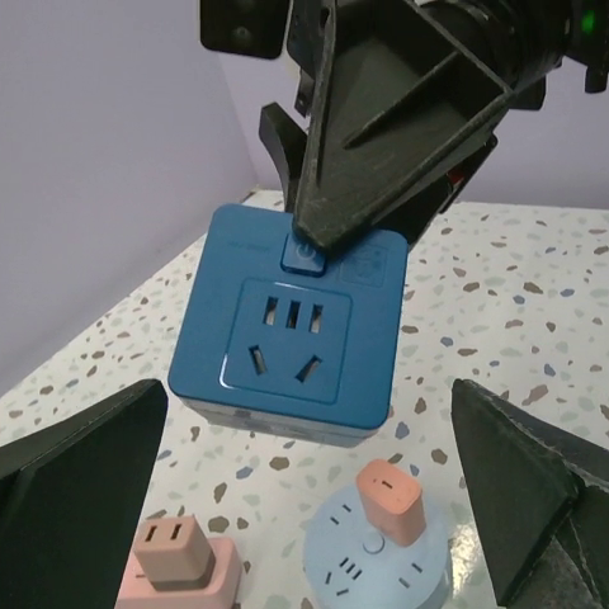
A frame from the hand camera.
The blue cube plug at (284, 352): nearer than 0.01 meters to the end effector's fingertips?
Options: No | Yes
No
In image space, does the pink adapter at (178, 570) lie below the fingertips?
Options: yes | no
yes
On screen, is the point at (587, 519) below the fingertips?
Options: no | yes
yes
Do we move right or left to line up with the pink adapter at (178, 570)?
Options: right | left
left
